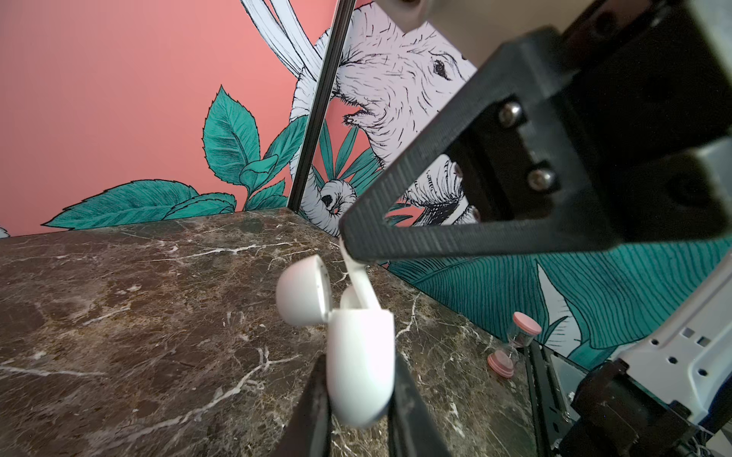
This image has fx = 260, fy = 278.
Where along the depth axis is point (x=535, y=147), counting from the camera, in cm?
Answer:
Around 7.7 centimetres.
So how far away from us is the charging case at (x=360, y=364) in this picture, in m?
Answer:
Around 0.070 metres.
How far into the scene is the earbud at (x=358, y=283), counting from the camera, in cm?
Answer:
Around 8.6 centimetres.
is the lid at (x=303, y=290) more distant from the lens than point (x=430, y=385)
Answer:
No.
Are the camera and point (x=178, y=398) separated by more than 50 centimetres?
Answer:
No.
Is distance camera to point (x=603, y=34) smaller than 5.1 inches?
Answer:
Yes.
